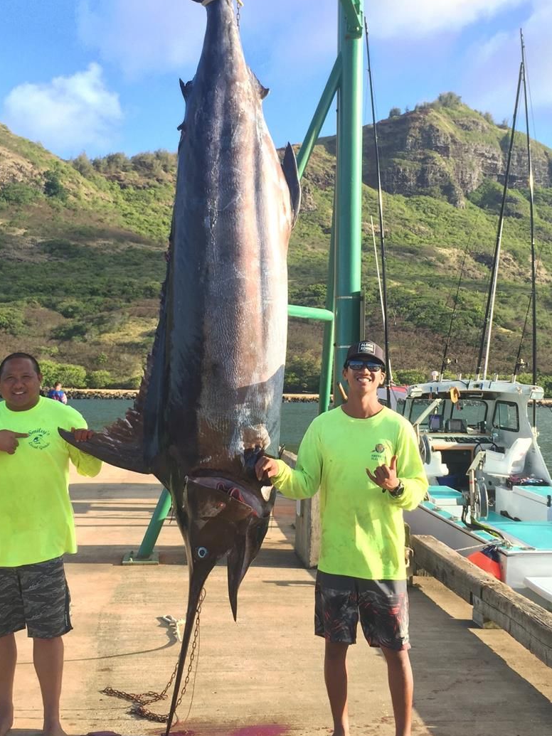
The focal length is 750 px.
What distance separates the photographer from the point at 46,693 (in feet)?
8.36

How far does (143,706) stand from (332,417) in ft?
4.47

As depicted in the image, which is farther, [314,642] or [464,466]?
[464,466]

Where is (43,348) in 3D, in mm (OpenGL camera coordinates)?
(-20111, 1760, -64733)

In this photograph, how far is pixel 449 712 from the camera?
293 cm

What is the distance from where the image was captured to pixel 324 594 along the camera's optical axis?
2.46 m

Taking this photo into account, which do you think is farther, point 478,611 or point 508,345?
point 508,345

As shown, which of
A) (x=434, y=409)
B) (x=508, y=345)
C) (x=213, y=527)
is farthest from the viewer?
(x=508, y=345)

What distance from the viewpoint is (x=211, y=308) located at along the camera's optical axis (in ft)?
7.74

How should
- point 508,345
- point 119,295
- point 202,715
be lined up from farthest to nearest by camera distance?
1. point 119,295
2. point 508,345
3. point 202,715

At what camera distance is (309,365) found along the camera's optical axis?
199ft

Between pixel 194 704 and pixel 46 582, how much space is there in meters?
0.86

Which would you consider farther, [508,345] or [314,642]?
[508,345]

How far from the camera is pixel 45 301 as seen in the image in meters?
77.2

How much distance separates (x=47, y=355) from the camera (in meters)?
63.2

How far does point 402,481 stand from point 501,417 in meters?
8.53

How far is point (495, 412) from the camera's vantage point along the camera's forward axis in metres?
10.5

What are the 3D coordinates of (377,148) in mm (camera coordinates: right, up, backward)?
(1070, 2320, -7748)

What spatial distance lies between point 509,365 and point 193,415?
64171 mm

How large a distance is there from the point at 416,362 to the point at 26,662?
5668cm

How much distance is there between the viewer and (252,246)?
7.88 ft

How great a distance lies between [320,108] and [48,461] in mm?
2827

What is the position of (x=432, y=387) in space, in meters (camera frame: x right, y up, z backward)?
(2.06, -0.25, -9.87)
